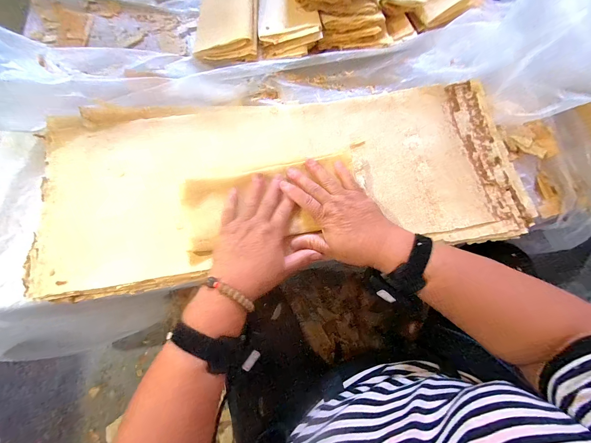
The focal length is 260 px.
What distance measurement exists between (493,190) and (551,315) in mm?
217

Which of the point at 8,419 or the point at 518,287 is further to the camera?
the point at 8,419

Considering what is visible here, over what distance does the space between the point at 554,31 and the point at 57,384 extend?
1.34m

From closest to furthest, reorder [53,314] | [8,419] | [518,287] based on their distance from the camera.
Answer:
[518,287], [53,314], [8,419]

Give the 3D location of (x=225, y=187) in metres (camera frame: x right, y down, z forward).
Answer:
(-0.101, -0.049, 0.373)

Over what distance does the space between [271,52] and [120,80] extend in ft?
0.84

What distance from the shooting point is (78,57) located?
455 millimetres

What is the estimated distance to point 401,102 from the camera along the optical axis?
0.46 m

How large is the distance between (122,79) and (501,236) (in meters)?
0.65

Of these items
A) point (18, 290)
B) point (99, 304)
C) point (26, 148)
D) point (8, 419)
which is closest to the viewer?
point (18, 290)

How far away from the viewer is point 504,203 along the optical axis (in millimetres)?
403

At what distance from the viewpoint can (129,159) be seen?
1.315 feet

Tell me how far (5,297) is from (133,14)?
1.839 feet

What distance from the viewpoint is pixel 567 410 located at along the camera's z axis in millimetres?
212

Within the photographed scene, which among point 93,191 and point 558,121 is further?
point 558,121

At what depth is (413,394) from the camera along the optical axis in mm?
272

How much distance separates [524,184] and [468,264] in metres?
0.23

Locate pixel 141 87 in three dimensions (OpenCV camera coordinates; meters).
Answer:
(-0.254, -0.220, 0.425)

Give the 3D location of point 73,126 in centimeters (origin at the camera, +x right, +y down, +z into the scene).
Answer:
(-35.3, -15.1, 41.0)

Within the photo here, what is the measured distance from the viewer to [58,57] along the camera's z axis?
442 mm

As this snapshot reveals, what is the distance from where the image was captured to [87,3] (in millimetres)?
526

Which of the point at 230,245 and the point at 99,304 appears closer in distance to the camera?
the point at 230,245

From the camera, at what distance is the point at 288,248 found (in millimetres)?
357
